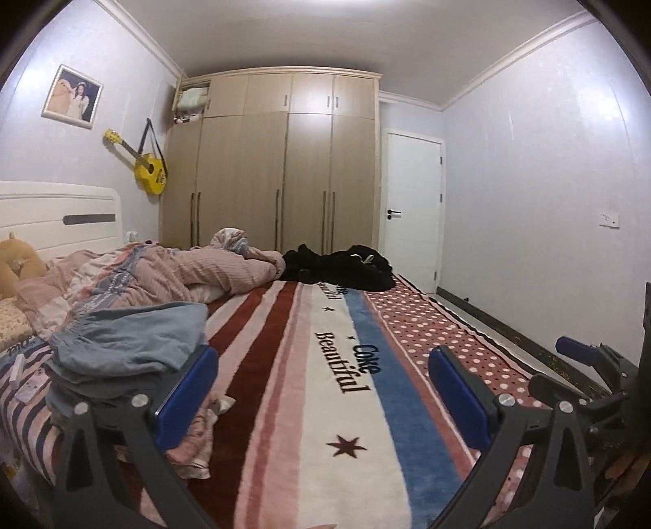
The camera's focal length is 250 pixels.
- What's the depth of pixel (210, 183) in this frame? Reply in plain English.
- The depth at pixel (210, 183) is 2.04m.
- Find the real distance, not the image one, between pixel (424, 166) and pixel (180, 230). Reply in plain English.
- A string stretched from pixel (424, 166) to pixel (180, 230) would measure 2.85m.
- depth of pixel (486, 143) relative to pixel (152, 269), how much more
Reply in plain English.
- The distance from the camera to pixel (486, 143) exceeds that to pixel (152, 269) by 1.14m.
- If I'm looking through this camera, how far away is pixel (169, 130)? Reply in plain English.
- As far as I can tell, pixel (169, 130) is 1.88m from the camera.
